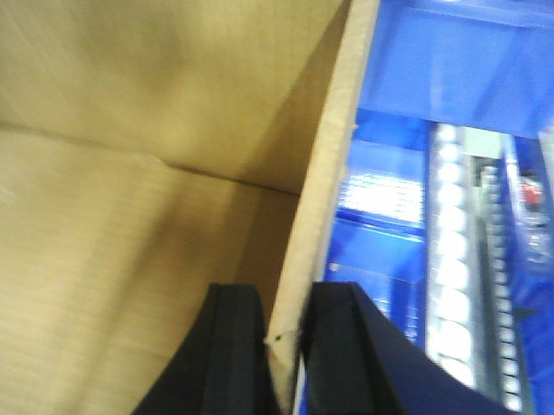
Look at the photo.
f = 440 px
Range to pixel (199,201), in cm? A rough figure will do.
34
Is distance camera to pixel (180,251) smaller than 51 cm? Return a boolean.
True
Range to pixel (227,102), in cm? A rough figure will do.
29
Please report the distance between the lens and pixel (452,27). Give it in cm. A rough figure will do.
47
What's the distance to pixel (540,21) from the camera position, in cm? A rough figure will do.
44
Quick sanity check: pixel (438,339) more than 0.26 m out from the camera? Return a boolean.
True
